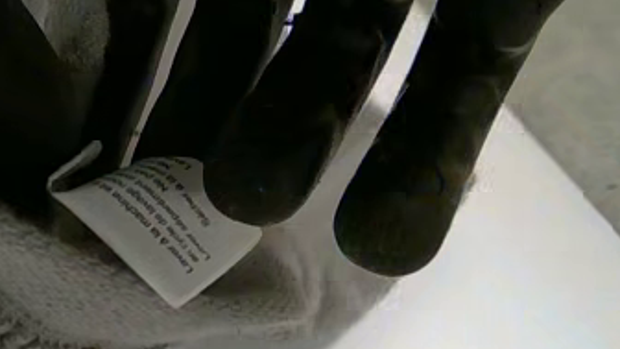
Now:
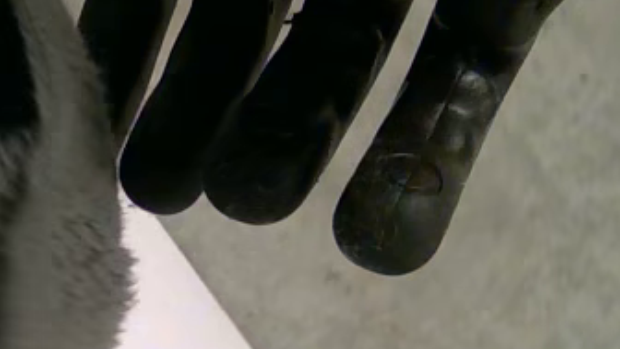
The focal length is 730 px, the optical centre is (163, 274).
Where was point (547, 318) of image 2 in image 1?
out of view
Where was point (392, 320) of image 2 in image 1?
out of view
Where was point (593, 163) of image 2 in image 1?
out of view
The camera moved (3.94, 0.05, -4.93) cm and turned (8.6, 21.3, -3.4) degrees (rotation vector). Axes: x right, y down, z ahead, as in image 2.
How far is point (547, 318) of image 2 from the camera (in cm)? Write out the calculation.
Match in image 1: out of view, so can't triangulate
Depth ≈ 63.1 cm
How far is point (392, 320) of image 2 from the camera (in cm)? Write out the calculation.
Match in image 1: out of view, so can't triangulate
Depth ≈ 67.4 cm
